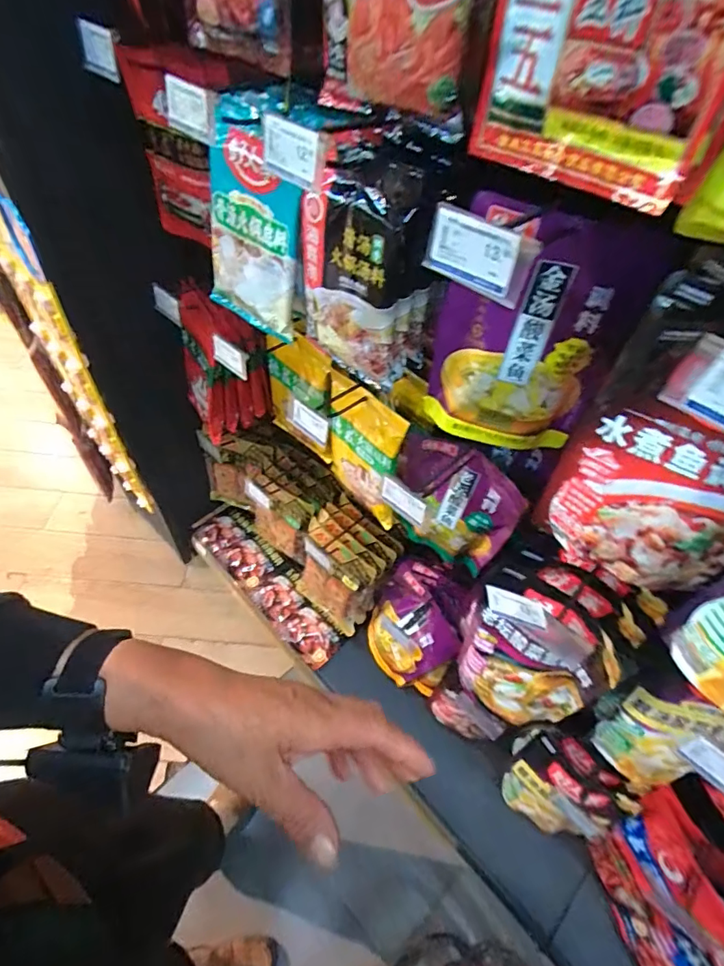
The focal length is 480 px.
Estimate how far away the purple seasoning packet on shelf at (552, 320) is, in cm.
51.5
